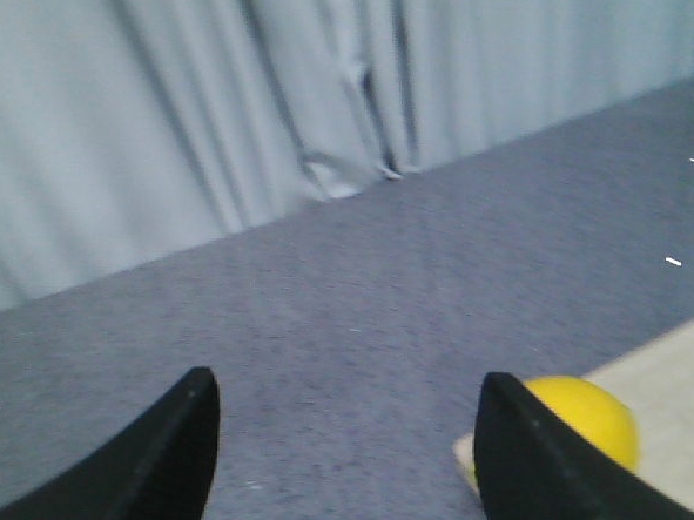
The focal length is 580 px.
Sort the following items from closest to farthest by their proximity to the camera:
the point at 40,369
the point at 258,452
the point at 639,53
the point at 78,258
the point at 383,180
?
the point at 258,452 < the point at 40,369 < the point at 78,258 < the point at 383,180 < the point at 639,53

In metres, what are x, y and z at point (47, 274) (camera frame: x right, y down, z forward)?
(-0.286, 0.013, 0.562)

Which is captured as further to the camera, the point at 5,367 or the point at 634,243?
the point at 634,243

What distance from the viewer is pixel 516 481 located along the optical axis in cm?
9.7

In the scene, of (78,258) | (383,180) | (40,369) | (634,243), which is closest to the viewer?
(40,369)

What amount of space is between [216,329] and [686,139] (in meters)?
0.56

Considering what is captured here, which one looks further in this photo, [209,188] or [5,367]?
[209,188]

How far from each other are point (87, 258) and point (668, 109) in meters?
0.69

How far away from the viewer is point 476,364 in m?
0.42

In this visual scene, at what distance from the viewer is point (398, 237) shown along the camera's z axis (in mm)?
570

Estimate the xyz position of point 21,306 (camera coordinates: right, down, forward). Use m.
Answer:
(-0.304, 0.044, 0.550)

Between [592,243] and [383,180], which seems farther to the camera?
[383,180]

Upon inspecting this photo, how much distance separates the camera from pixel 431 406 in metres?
0.39

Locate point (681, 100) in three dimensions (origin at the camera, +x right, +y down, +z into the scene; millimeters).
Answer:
(423, -202, 731)

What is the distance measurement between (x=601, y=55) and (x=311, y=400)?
1.832ft

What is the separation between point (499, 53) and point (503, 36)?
1.8cm

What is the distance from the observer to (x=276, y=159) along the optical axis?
0.58 m

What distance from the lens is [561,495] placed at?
0.08 m

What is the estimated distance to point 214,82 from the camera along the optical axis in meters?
0.52

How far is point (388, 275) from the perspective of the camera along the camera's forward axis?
0.52 meters

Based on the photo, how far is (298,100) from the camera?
1.863 feet

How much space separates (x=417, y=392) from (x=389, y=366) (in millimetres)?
33

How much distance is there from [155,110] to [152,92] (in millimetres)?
16
